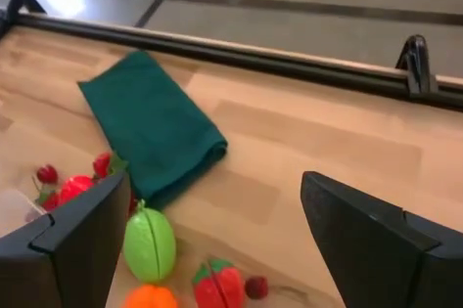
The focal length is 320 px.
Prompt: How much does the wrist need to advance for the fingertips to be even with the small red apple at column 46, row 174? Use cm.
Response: 25.8 cm

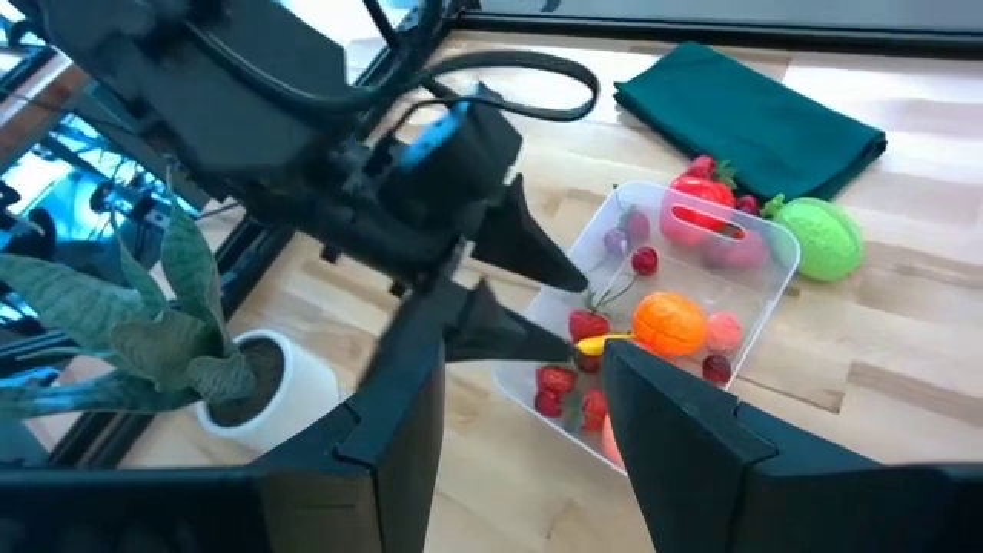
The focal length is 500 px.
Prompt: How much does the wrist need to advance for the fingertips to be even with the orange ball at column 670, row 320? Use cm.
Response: 23.0 cm

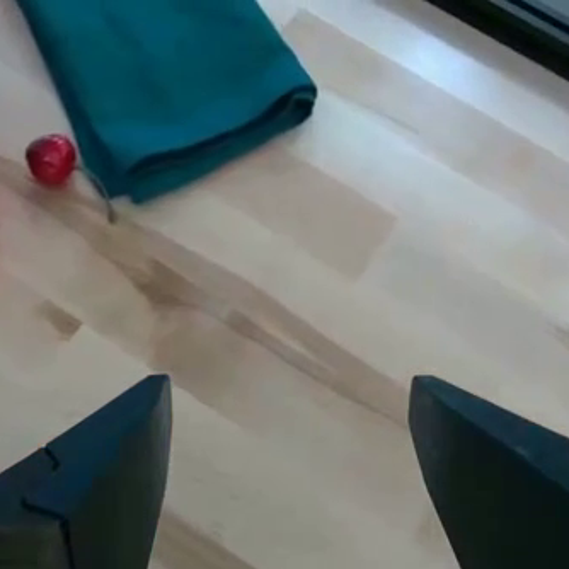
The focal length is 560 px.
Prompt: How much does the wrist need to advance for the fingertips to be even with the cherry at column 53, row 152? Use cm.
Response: 16.7 cm

